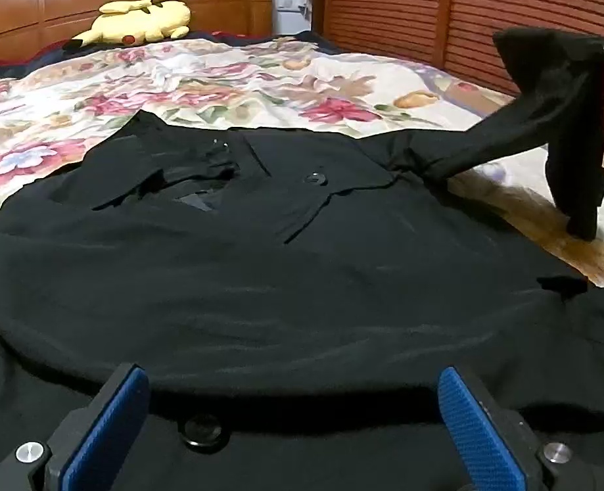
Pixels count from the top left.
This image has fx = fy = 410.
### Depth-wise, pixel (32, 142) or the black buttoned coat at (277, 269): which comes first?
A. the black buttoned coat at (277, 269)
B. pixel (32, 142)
A

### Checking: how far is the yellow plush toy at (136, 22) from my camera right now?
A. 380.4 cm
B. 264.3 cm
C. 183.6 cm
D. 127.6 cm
D

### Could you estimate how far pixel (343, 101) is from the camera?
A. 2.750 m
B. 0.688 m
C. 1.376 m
B

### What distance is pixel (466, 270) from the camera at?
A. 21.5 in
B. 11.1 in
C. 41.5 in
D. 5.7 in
B

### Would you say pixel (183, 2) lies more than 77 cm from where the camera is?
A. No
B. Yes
B

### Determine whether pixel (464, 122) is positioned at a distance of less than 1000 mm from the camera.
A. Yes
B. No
A

